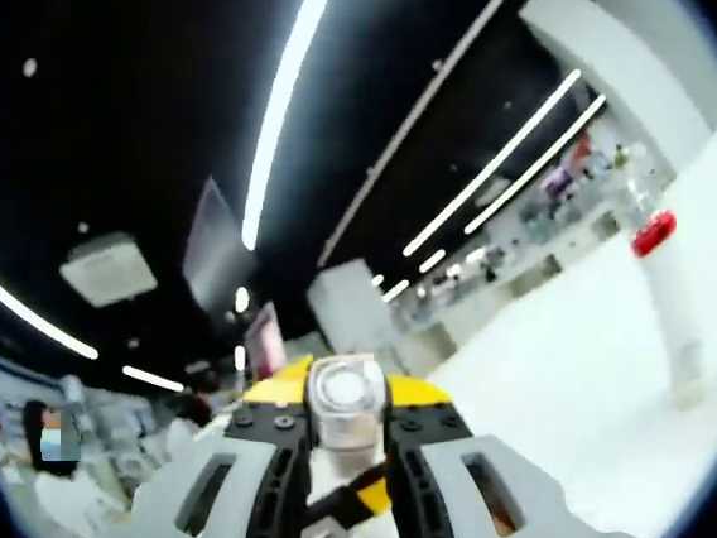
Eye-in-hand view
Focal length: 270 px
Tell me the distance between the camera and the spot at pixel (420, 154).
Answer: 324 centimetres
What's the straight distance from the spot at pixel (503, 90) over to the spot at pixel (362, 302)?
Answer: 420 centimetres
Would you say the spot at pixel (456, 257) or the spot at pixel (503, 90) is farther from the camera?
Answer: the spot at pixel (456, 257)
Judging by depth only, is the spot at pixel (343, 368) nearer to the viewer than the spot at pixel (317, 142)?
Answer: yes
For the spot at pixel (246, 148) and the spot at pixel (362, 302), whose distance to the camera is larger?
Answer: the spot at pixel (362, 302)
